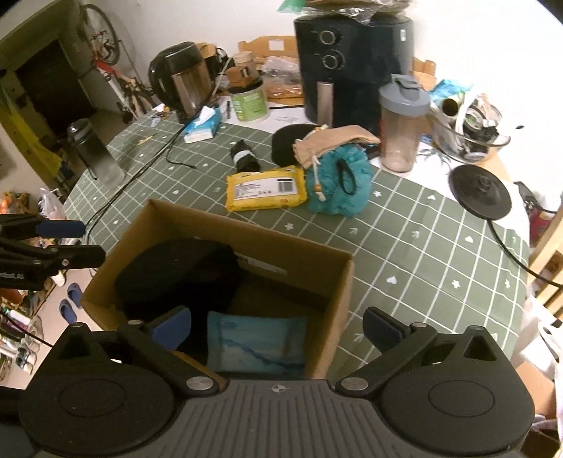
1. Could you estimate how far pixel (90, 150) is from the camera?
51.7 cm
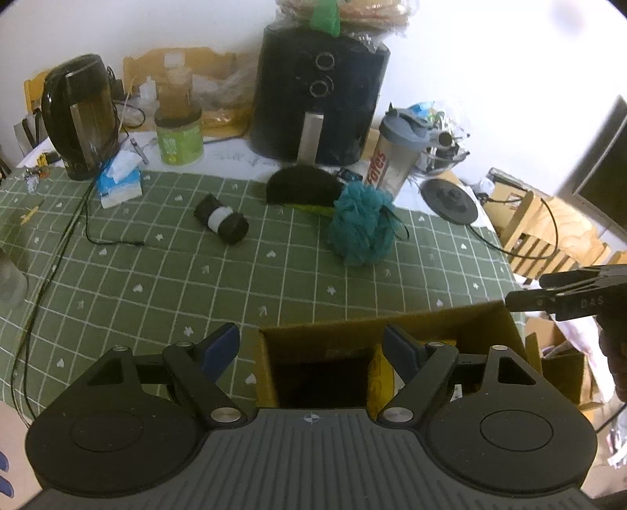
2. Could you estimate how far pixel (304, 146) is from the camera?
47.8 cm
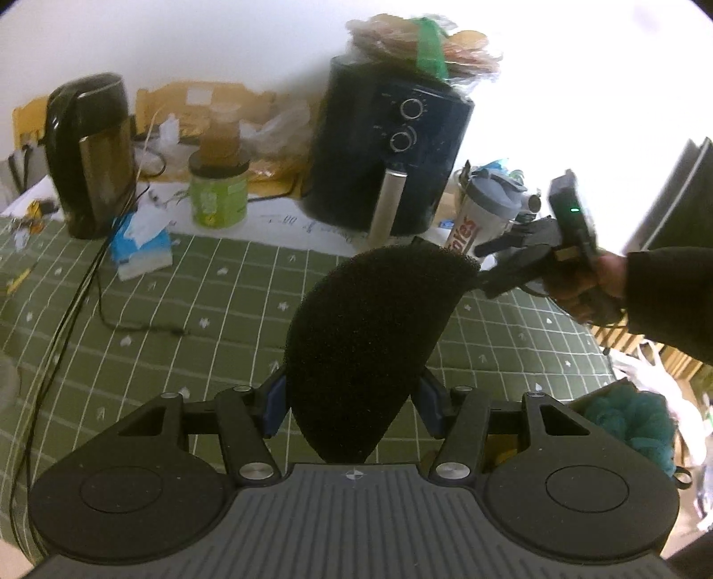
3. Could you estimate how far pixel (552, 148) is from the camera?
75.2 cm
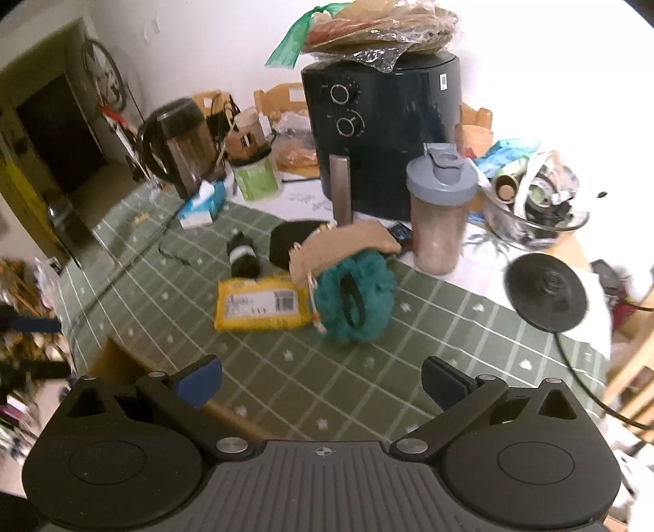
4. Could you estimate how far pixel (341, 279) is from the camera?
33.3 cm
